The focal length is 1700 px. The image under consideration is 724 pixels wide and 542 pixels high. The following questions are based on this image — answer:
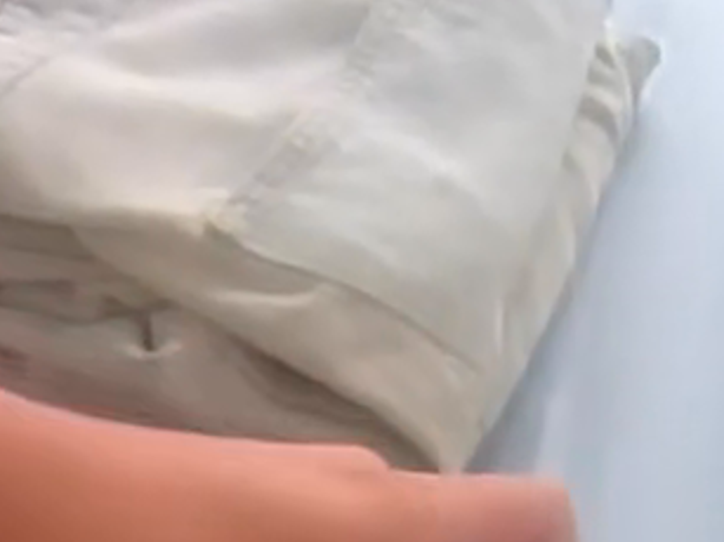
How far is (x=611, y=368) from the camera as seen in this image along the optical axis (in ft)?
2.061

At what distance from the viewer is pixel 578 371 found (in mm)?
620

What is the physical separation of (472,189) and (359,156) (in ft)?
0.130

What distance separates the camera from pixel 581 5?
65.9cm

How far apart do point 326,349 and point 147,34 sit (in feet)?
0.486

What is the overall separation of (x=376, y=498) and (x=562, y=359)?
242mm

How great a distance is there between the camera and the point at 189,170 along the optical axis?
55.9cm

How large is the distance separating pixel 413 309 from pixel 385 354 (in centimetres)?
1.8

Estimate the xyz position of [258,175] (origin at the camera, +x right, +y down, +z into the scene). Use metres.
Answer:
(-0.034, -0.031, 0.558)

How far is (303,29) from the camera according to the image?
2.036 feet

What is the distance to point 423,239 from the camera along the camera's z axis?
556mm

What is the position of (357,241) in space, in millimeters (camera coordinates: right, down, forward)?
(-1, -10, 552)

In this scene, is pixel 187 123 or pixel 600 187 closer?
pixel 187 123

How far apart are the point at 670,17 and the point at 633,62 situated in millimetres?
78

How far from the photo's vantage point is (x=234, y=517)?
37.5 cm

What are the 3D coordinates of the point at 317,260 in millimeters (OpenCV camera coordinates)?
(-14, -3, 546)

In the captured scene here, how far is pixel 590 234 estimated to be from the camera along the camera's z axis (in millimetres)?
651

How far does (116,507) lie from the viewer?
36.8cm

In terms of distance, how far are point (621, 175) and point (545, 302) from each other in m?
0.087
